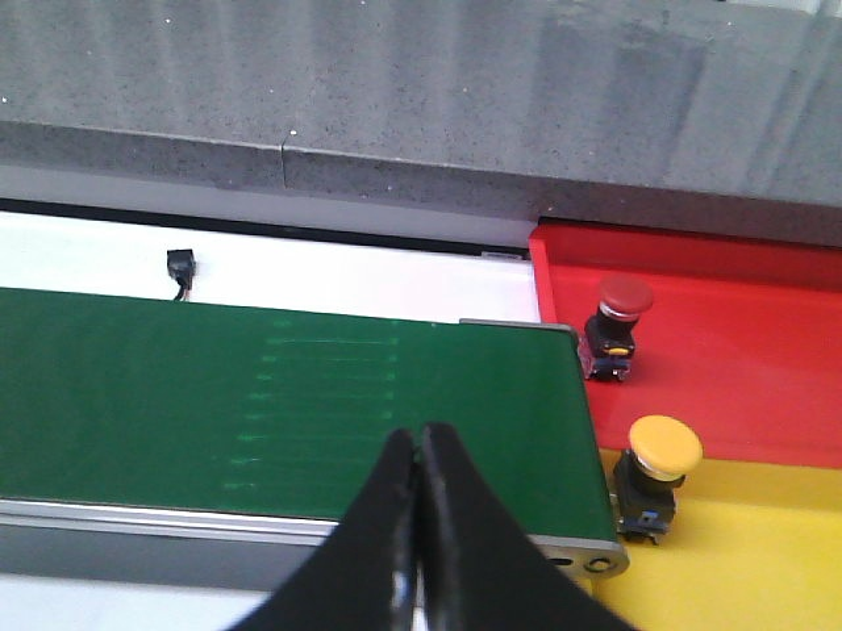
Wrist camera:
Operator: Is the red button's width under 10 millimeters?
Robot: no
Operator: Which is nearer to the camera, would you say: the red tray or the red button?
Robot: The red button is closer.
